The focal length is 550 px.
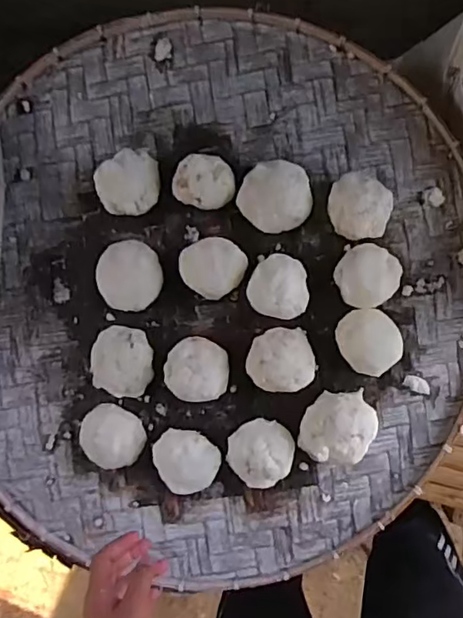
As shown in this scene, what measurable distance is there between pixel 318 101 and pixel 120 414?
0.461 metres

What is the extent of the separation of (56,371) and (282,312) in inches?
12.65

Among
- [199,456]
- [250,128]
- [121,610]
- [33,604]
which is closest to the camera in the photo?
[121,610]

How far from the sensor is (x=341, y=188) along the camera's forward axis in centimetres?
63.1

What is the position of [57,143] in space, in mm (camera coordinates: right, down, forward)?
(-223, -213, 756)

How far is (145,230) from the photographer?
730 mm

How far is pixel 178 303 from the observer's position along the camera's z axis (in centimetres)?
70.5

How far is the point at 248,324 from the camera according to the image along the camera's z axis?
691 mm

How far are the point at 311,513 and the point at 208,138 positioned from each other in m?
0.490

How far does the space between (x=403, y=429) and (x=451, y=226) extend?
0.831 ft

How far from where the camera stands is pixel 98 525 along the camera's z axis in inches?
28.26

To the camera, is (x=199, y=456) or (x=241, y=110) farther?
(x=241, y=110)

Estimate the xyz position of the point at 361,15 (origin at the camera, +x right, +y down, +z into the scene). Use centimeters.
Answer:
(18.7, -41.6, 80.0)

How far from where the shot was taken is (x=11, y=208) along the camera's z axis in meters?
0.756

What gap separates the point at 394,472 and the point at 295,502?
5.00 inches

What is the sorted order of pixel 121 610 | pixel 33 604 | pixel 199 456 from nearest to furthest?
pixel 121 610
pixel 199 456
pixel 33 604

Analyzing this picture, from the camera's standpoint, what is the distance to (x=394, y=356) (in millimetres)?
617

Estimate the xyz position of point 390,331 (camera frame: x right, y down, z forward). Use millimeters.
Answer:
(180, 26, 612)

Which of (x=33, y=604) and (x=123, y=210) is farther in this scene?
(x=33, y=604)

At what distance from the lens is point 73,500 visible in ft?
2.394

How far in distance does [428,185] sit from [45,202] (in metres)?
0.490

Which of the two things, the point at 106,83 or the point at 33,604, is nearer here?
the point at 106,83

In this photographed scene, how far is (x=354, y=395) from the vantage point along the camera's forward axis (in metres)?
0.635
